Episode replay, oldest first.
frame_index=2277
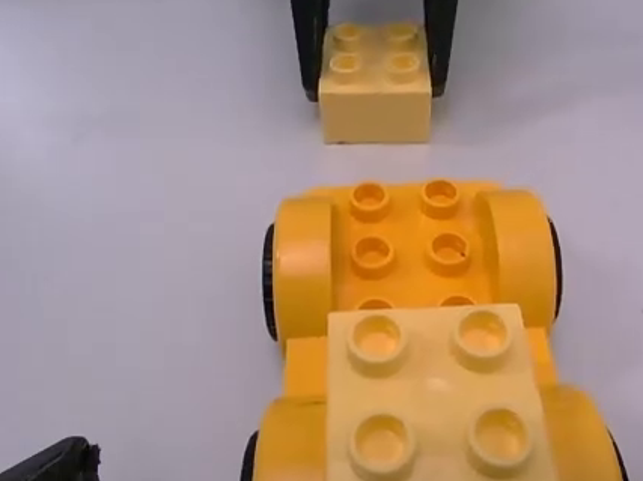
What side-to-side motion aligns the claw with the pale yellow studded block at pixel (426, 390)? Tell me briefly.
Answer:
That's 0.6 centimeters right.
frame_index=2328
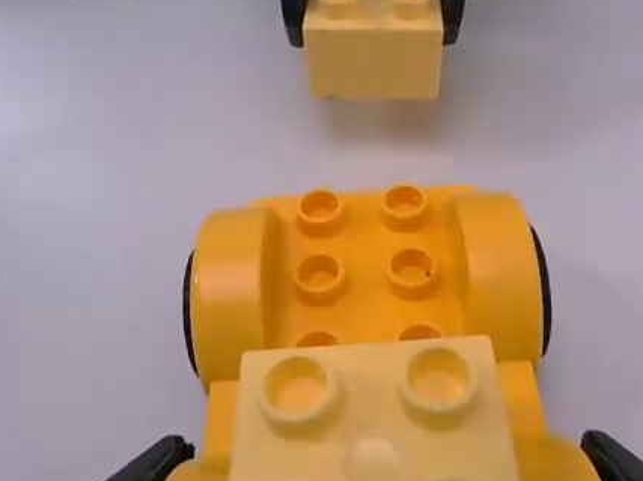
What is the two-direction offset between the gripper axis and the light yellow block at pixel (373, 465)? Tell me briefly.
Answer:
0.2 centimeters left and 2.2 centimeters up, roughly.
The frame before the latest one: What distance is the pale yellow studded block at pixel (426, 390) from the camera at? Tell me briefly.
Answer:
Roughly 8.9 centimeters from the viewpoint.
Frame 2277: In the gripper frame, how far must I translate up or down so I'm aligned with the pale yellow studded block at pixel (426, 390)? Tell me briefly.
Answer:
1.5 centimeters up.
